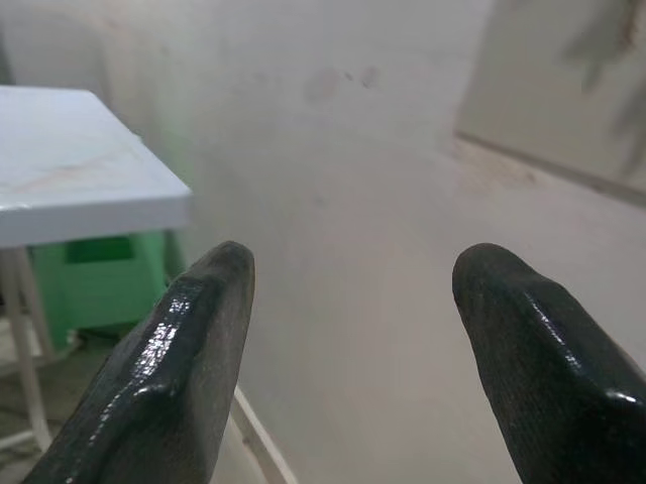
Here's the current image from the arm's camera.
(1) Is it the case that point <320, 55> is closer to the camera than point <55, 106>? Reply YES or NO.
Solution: YES
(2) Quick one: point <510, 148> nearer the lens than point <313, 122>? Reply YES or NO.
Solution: YES
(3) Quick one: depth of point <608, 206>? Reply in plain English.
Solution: Maybe 30.1 centimeters.
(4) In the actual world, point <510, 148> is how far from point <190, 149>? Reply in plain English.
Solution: Roughly 83.9 centimeters.
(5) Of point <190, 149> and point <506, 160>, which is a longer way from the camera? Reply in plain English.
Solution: Point <190, 149> is the more distant one.
